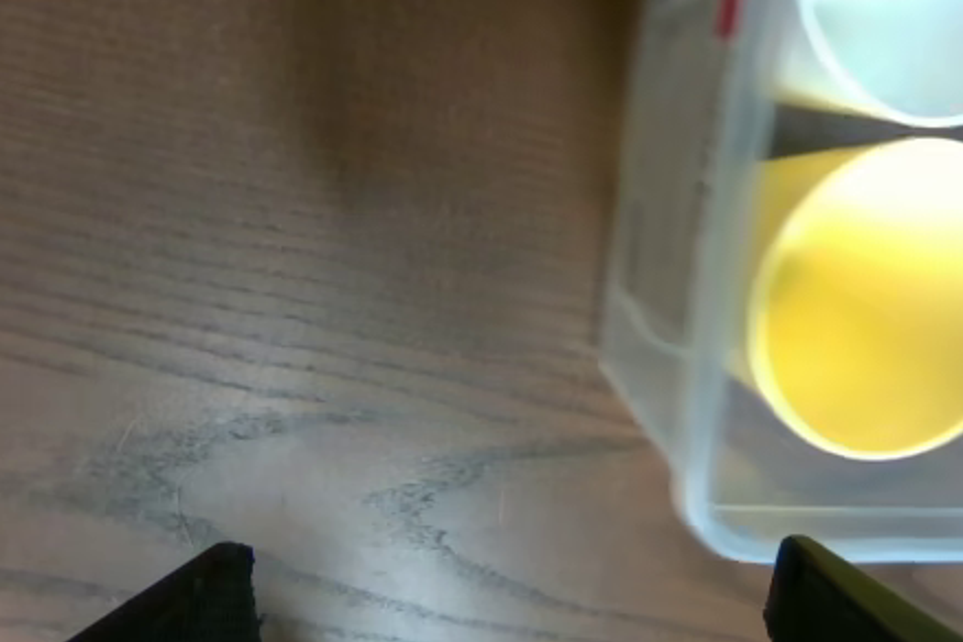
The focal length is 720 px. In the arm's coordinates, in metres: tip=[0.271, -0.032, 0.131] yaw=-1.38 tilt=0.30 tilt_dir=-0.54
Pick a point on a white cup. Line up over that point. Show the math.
White cup: pixel (948, 45)
Spot straight below the gripper: (403, 327)
Offset right in the image ≈ 0.115 m
Offset up in the image ≈ 0.080 m
Image right, in the arm's axes = (cos(yaw), sin(yaw)) = (cos(-1.38), sin(-1.38)) = (0.190, -0.982)
Image up, in the arm's axes = (-sin(yaw), cos(yaw)) = (0.982, 0.190)
Move = offset right · image right + offset up · image up = 0.115 · (0.190, -0.982) + 0.080 · (0.982, 0.190) = (0.100, -0.098) m
Goal = tip + move = (0.271, -0.032) + (0.100, -0.098) = (0.371, -0.130) m
Length of the move = √(0.100² + (-0.098)²) = 0.140 m
Lined up already (within 0.02 m)? 0.140 ≥ 0.02, so no
